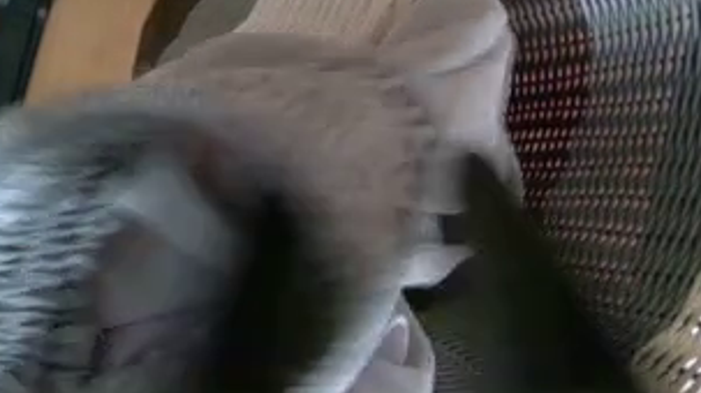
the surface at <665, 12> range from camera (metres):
0.607
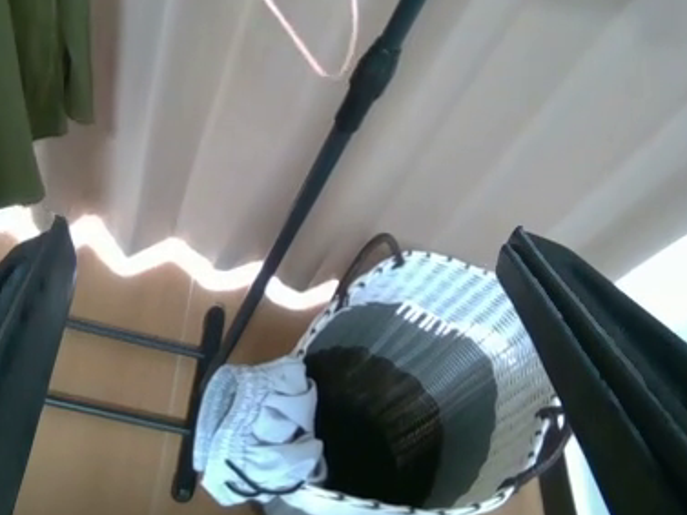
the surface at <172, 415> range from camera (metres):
1.102
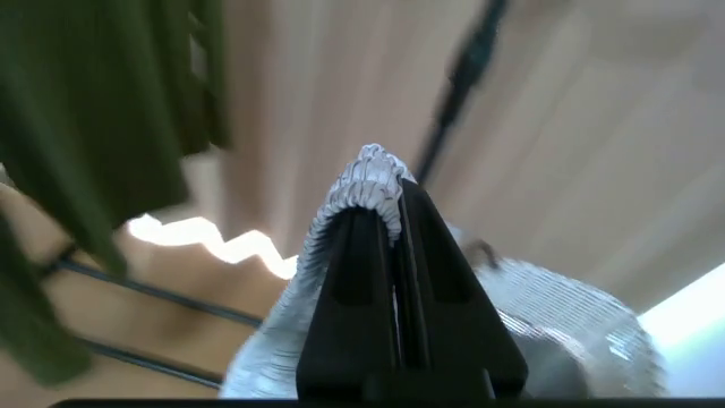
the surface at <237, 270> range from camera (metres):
1.012
